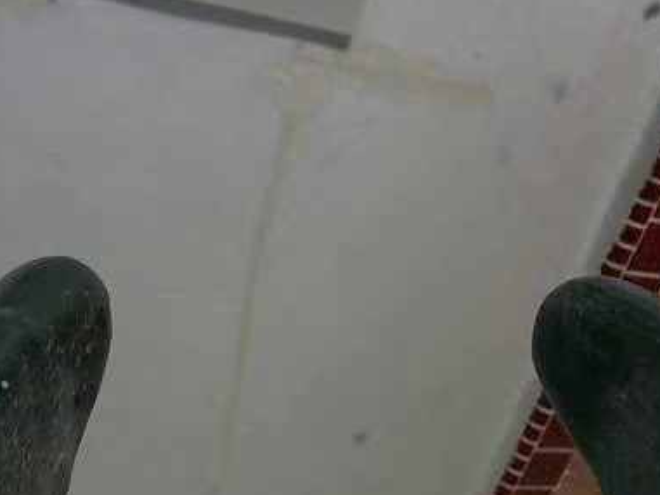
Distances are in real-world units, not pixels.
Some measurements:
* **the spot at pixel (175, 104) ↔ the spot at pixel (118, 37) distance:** 2.4in.
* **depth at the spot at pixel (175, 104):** 19.6in.
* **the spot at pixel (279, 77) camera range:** 19.9in.
